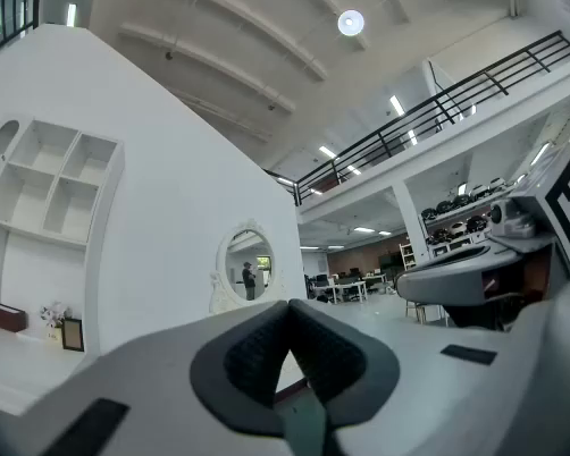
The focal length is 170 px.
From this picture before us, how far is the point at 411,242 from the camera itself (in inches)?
94.76

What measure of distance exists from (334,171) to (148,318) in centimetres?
425.4

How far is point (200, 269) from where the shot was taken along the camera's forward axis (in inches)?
44.04

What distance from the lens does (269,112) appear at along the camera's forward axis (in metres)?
4.796

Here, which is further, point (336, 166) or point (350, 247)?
point (350, 247)

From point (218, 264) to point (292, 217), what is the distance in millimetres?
993

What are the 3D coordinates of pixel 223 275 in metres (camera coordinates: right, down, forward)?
(-0.437, 0.338, 1.168)

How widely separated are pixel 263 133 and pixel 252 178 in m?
4.709

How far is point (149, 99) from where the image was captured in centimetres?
107.7

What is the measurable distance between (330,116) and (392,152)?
2.428 meters

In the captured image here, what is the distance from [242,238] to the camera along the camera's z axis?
1.406 m

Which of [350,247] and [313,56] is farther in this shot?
[350,247]

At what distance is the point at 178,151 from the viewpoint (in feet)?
3.957

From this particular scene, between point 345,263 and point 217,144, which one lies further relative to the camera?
point 345,263

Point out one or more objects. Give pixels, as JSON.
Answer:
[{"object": "railing", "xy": [438, 108]}]

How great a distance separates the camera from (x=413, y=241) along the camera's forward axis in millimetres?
2381

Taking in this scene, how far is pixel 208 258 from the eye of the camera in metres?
1.176

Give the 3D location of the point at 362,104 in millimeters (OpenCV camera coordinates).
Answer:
(2316, -3636, 4064)
